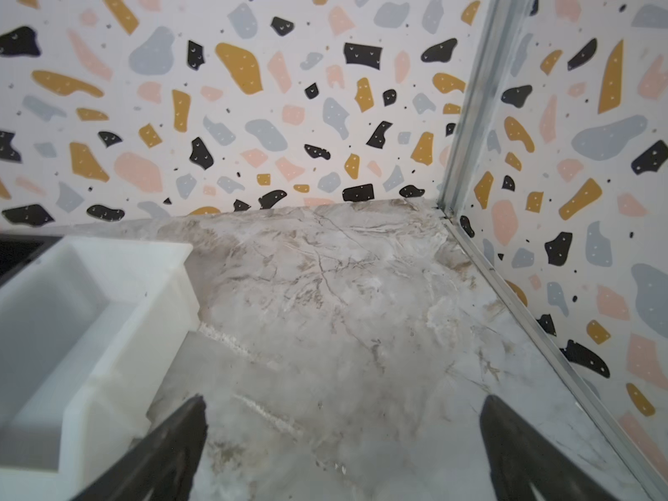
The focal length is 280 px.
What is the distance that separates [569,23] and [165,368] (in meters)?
0.520

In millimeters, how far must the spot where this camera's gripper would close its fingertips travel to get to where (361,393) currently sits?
169

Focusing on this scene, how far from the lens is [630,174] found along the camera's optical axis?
0.253m

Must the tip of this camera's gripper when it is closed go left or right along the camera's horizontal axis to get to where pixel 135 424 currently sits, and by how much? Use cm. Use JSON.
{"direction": "left", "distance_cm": 14.5}

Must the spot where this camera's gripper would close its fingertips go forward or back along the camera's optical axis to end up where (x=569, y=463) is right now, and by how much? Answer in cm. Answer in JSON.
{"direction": "back", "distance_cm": 3.3}

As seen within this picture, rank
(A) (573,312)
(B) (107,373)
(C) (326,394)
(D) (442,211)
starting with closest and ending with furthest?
(B) (107,373) → (C) (326,394) → (A) (573,312) → (D) (442,211)

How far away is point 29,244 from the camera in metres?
0.281

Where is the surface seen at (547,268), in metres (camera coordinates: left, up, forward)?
(-0.270, -0.021, 0.343)

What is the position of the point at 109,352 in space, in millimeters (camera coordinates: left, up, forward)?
(147, -62, 190)

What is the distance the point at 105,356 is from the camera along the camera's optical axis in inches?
7.42

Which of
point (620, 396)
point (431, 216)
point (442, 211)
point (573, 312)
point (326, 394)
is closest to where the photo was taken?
point (326, 394)

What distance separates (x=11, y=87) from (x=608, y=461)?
68.6cm

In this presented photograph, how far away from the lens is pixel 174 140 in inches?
15.74

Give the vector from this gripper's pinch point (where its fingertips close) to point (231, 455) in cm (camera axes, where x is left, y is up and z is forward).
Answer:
(7.9, -9.4, 12.0)

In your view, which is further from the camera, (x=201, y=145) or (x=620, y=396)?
(x=201, y=145)

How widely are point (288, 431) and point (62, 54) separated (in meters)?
0.450

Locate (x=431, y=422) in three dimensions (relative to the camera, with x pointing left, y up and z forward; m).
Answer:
(-0.081, -0.133, 0.231)

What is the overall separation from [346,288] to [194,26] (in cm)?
33.6

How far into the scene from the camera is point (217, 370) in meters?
0.261

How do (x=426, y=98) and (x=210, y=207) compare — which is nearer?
(x=426, y=98)

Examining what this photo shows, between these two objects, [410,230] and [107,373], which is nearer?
[107,373]

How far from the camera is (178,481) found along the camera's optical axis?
3.24 inches

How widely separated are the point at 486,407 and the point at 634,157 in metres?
0.309

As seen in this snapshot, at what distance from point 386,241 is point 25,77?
1.546 ft

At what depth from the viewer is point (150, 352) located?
0.226m

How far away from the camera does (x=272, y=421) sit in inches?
9.09

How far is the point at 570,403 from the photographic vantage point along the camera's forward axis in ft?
0.788
